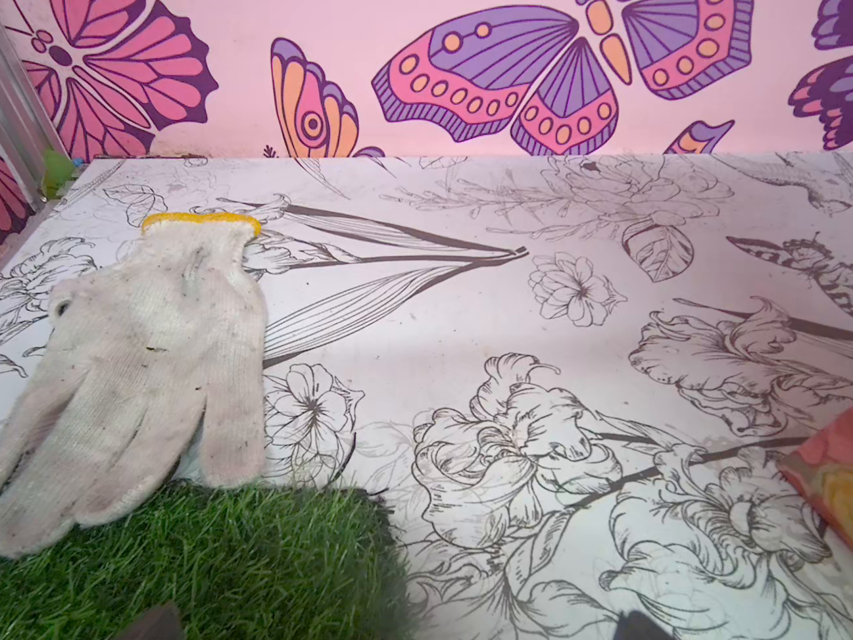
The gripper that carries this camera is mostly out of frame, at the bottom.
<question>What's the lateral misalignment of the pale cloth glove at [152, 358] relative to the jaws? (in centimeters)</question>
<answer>left 12.5 centimeters</answer>
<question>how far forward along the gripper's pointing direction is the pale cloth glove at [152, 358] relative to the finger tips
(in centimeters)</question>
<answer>14.5 centimeters</answer>
